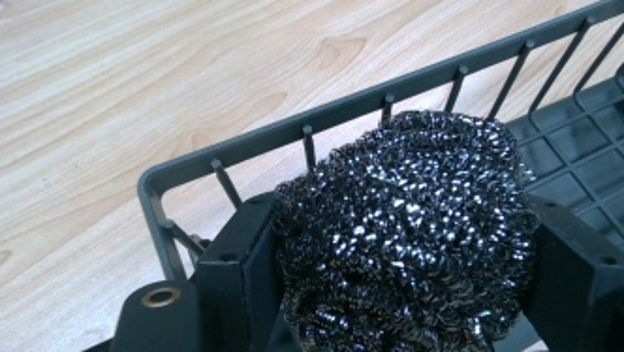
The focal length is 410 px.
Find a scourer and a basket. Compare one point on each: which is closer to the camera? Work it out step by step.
Scourer: pixel (405, 221), depth ≈ 7.4 cm
Basket: pixel (615, 87), depth ≈ 20.5 cm
Comparison: 7.4 < 20.5
Closer to the camera: scourer
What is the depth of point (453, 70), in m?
0.119
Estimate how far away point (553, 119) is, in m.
0.198
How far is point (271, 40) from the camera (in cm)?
26.6
